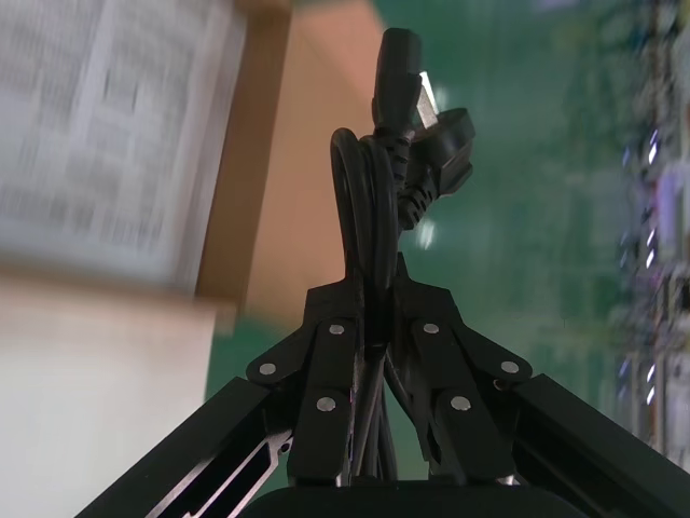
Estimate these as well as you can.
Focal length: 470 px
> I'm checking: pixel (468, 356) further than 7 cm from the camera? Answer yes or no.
Yes.
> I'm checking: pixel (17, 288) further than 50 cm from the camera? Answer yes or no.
No.
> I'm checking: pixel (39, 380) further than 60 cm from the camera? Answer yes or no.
No.
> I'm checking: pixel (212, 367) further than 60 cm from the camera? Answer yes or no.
No.
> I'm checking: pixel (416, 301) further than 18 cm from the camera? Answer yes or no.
No.
